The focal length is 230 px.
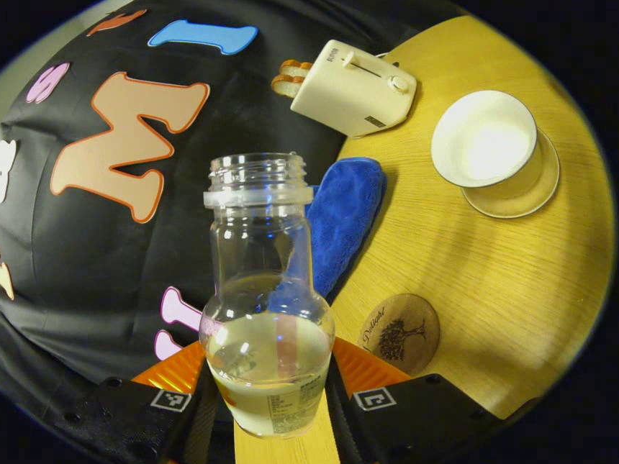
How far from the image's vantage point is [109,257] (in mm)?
394

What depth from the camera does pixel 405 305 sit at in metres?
0.16

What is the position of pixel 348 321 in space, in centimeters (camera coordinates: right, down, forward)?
(4.3, 10.2, 21.9)

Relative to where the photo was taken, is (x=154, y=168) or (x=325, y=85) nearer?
(x=325, y=85)

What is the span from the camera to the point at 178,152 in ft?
1.34

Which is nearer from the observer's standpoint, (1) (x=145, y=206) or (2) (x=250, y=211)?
(2) (x=250, y=211)

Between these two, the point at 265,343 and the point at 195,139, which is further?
the point at 195,139

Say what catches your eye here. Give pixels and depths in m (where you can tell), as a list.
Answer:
- round brown coaster (400, 334): 0.151 m
- clear uncapped water bottle (266, 278)
- open white teacup (484, 138)

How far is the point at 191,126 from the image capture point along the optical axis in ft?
1.32

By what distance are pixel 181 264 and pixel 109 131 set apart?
415 millimetres

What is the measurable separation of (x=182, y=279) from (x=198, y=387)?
48.2 centimetres

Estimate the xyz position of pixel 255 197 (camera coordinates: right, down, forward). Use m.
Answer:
(-0.018, -0.013, 0.074)

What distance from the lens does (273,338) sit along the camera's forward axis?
0.250 ft

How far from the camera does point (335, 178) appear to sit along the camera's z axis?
0.33 metres

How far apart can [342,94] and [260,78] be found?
0.27 m

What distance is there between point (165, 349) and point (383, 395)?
25.19 inches

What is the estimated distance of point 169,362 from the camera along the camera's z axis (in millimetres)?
82

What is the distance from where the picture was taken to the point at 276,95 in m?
0.44
